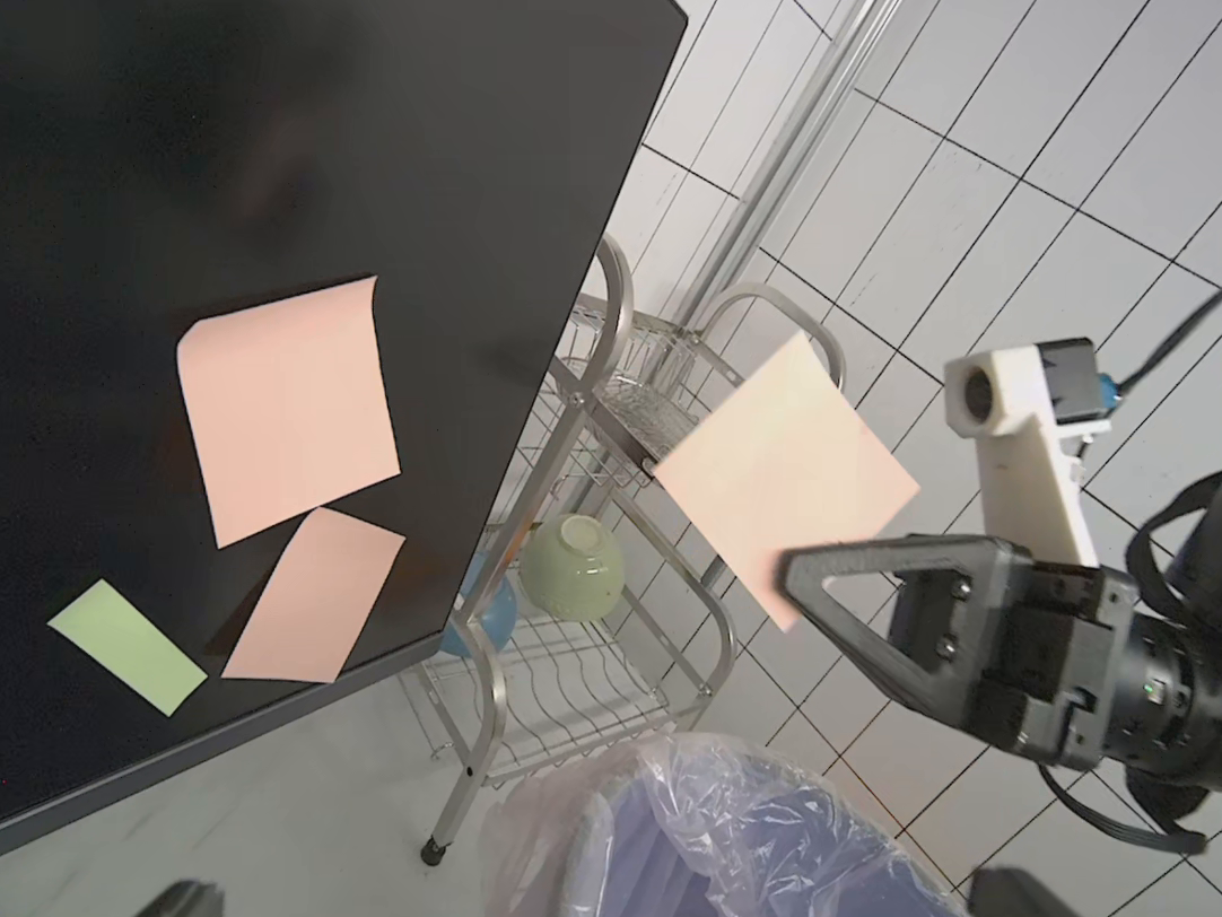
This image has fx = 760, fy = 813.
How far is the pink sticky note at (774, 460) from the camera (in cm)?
26.0
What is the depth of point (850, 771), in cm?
77.8
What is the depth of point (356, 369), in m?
0.291
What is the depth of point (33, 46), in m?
0.169
